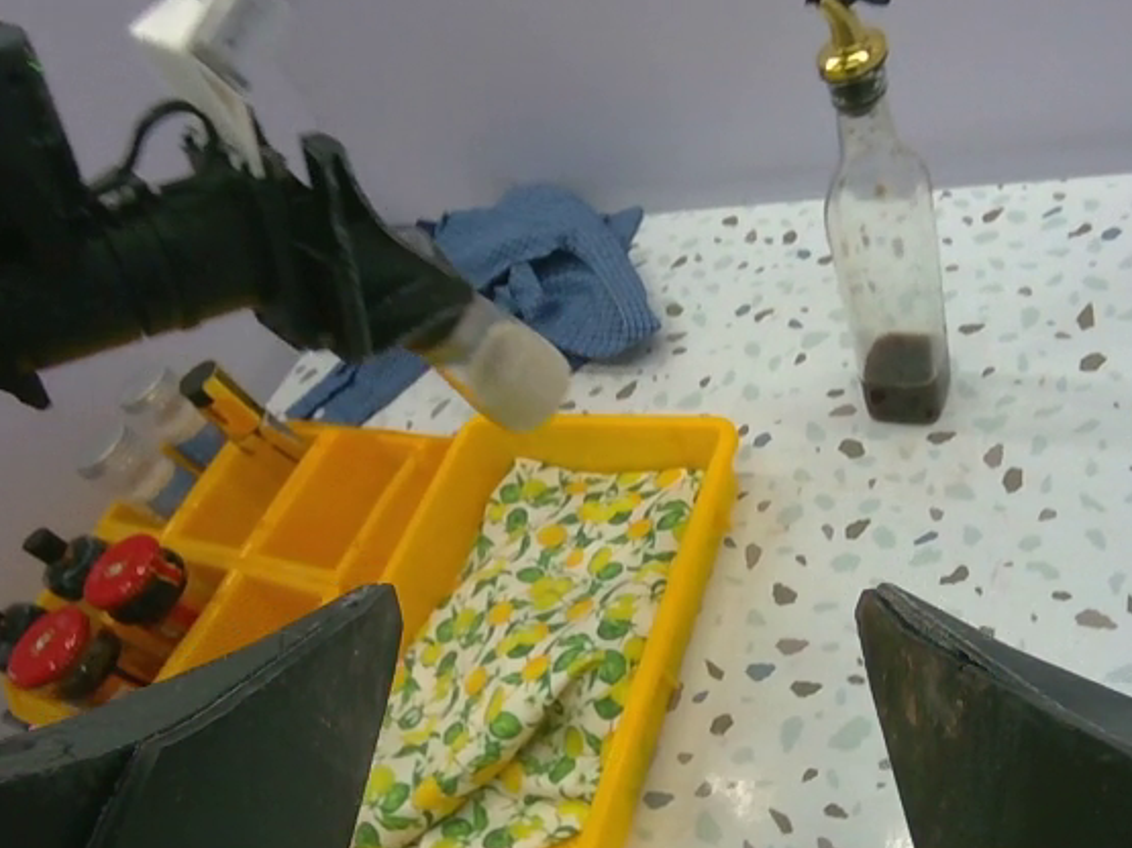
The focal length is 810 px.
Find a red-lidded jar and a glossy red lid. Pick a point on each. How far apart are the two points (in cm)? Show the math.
Red-lidded jar: pixel (141, 584), depth ≈ 60.2 cm
Glossy red lid: pixel (47, 651), depth ≈ 58.4 cm
Gap across the image ≈ 7.6 cm
Depth gap = 60.2 - 58.4 = 1.8 cm
Distance = sqrt(gap across the image^2 + depth gap^2) = sqrt(7.6^2 + 1.8^2) = 7.8 cm
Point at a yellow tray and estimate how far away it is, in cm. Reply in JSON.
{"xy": [386, 508], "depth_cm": 63.1}
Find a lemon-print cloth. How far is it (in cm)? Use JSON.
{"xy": [504, 710], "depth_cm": 49.8}
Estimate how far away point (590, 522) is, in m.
0.615
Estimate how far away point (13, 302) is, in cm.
29.3
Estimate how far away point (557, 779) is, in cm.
49.7
